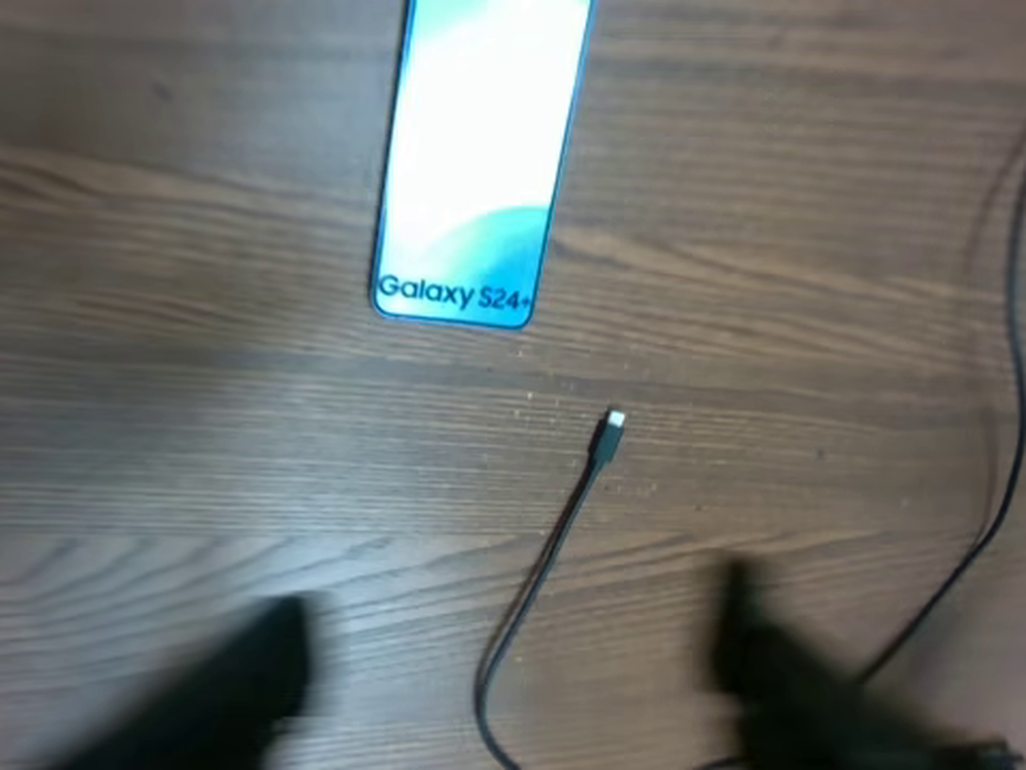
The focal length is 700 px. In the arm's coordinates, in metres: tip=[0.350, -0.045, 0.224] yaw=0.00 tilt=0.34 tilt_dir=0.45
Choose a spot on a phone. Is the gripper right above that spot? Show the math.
Phone: pixel (494, 52)
Going straight down, the gripper lands at: (325, 310)
Gap right in the image ≈ 0.072 m
Gap up in the image ≈ 0.105 m
Image right, in the arm's axes = (cos(yaw), sin(yaw)) = (cos(0.00), sin(0.00)) = (1.000, 0.000)
Image up, in the arm's axes = (-sin(yaw), cos(yaw)) = (0.000, 1.000)
Move = gap right × image right + gap up × image up = 0.072 × (1.000, 0.000) + 0.105 × (0.000, 1.000) = (0.072, 0.105) m
New position = tip + move = (0.350, -0.045) + (0.072, 0.105) = (0.422, 0.060) m
Length of the move = √(0.072² + 0.105²) = 0.127 m
Lined up (within 0.02 m)? 0.127 ≥ 0.02, so no
